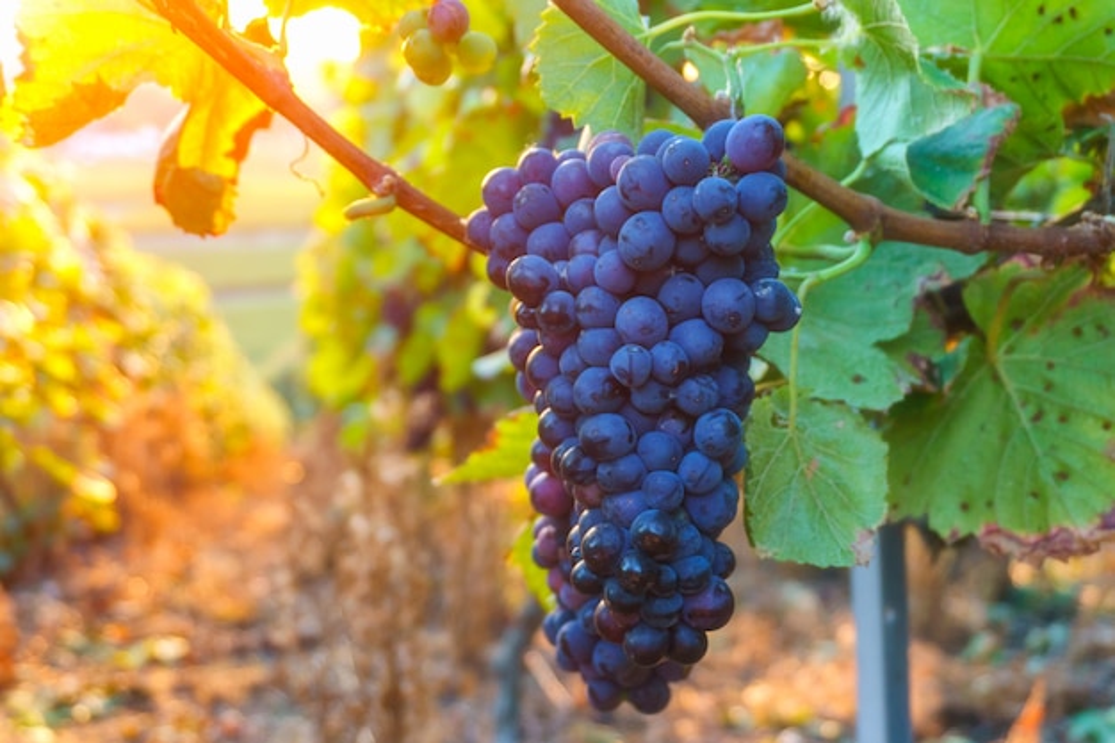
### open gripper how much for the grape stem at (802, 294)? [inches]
about 0.1 in

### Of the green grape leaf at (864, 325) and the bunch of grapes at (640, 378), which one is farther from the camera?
the green grape leaf

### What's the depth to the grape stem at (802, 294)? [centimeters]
about 54.1 cm

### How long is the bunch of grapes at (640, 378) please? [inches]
about 6.5 in

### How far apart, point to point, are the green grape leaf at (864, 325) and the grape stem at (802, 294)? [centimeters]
about 6.8 cm

